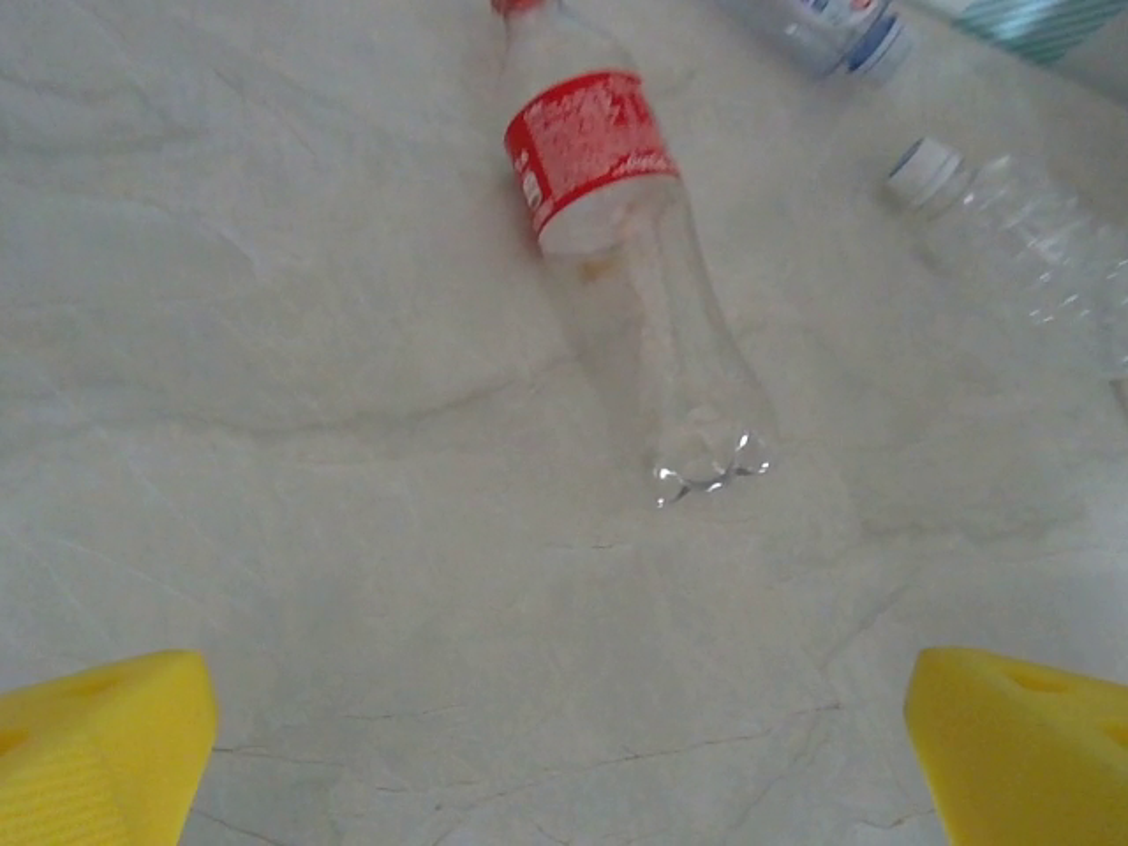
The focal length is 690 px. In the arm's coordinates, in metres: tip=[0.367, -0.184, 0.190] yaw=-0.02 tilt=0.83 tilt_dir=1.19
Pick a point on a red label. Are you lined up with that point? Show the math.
Red label: pixel (591, 141)
Where the gripper would land if it went straight down: (385, 662)
Offset right in the picture ~ 0.057 m
Offset up in the picture ~ 0.189 m
Picture right, in the arm's axes = (cos(yaw), sin(yaw)) = (cos(-0.02), sin(-0.02)) = (1.000, -0.020)
Picture up, in the arm's axes = (-sin(yaw), cos(yaw)) = (0.020, 1.000)
Move = offset right * picture right + offset up * picture up = 0.057 * (1.000, -0.020) + 0.189 * (0.020, 1.000) = (0.061, 0.188) m
Goal = tip + move = (0.367, -0.184) + (0.061, 0.188) = (0.428, 0.004) m
Length of the move = sqrt(0.061**2 + 0.188**2) = 0.198 m
Lined up (within 0.02 m)? 0.198 >= 0.02, so no
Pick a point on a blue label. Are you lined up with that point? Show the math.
Blue label: pixel (873, 44)
Where the gripper would land if it went straight down: (385, 662)
Offset right in the picture ~ 0.222 m
Offset up in the picture ~ 0.302 m
Picture right, in the arm's axes = (cos(yaw), sin(yaw)) = (cos(-0.02), sin(-0.02)) = (1.000, -0.020)
Picture up, in the arm's axes = (-sin(yaw), cos(yaw)) = (0.020, 1.000)
Move = offset right * picture right + offset up * picture up = 0.222 * (1.000, -0.020) + 0.302 * (0.020, 1.000) = (0.228, 0.298) m
Goal = tip + move = (0.367, -0.184) + (0.228, 0.298) = (0.595, 0.114) m
Length of the move = sqrt(0.228**2 + 0.298**2) = 0.375 m
Lined up (within 0.02 m)? 0.375 >= 0.02, so no
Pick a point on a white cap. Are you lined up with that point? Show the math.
White cap: pixel (926, 173)
Where the gripper would land if it went straight down: (385, 662)
Offset right in the picture ~ 0.249 m
Offset up in the picture ~ 0.233 m
Picture right, in the arm's axes = (cos(yaw), sin(yaw)) = (cos(-0.02), sin(-0.02)) = (1.000, -0.020)
Picture up, in the arm's axes = (-sin(yaw), cos(yaw)) = (0.020, 1.000)
Move = offset right * picture right + offset up * picture up = 0.249 * (1.000, -0.020) + 0.233 * (0.020, 1.000) = (0.254, 0.228) m
Goal = tip + move = (0.367, -0.184) + (0.254, 0.228) = (0.621, 0.044) m
Length of the move = sqrt(0.254**2 + 0.228**2) = 0.341 m
Lined up (within 0.02 m)? 0.341 >= 0.02, so no
